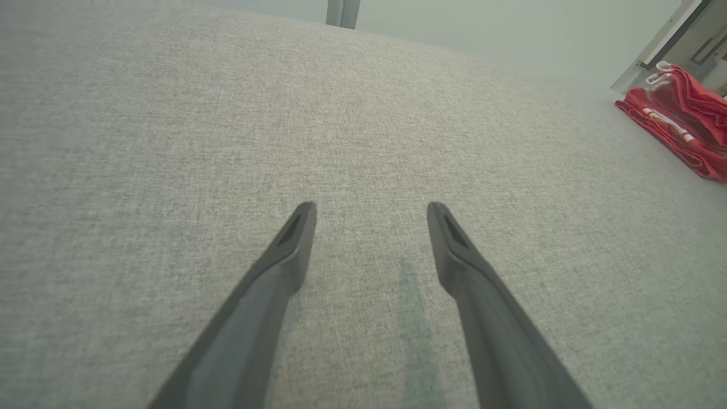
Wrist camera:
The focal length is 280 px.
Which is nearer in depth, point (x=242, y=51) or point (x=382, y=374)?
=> point (x=382, y=374)
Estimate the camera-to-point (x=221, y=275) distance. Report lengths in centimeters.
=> approx. 10.2 cm
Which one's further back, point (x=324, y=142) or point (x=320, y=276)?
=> point (x=324, y=142)
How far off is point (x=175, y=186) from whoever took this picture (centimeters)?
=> approx. 12.0 cm
